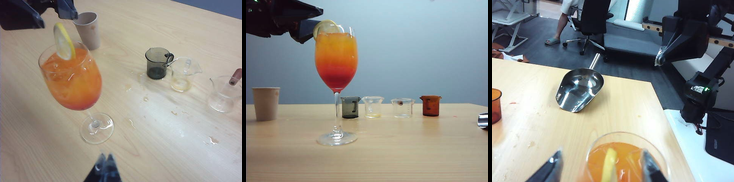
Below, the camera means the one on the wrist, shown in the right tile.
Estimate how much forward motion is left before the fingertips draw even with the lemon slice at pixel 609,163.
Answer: In the gripper's forward direction, the gap from the tips to the lemon slice at pixel 609,163 measures 3.3 centimeters.
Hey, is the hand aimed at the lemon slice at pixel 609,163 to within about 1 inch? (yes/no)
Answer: No
